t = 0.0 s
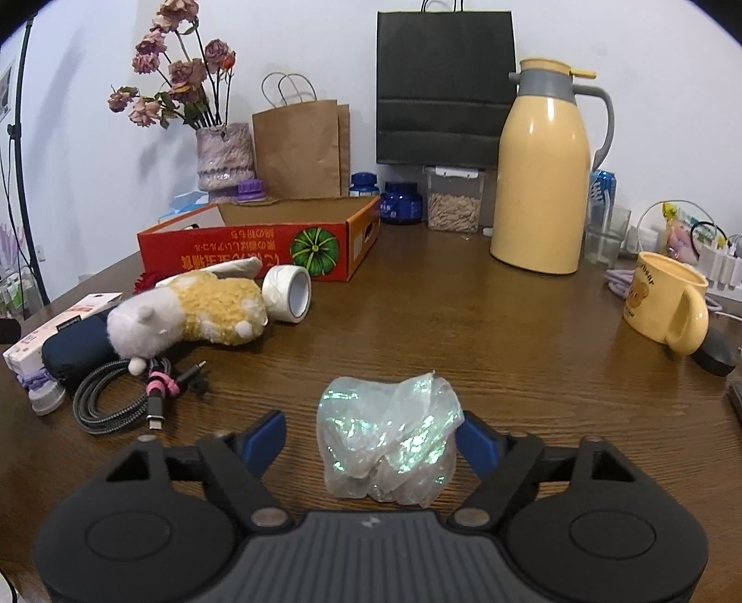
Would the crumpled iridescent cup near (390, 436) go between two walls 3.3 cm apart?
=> No.
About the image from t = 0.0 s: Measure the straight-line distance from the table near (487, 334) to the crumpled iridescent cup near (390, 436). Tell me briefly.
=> About 19.0 cm.
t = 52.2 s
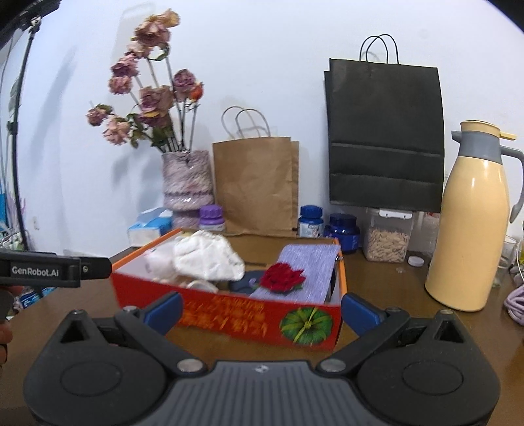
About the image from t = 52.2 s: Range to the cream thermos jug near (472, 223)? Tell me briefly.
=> About 26.5 cm from the camera.
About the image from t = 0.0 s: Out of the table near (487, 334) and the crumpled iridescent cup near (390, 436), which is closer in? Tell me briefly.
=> The crumpled iridescent cup is closer to the camera.
